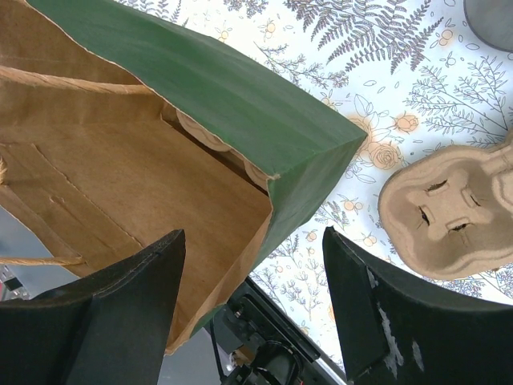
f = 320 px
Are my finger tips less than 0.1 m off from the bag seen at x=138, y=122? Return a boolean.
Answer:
false
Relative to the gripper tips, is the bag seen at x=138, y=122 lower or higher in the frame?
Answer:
higher
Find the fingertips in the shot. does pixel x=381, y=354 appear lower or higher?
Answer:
lower
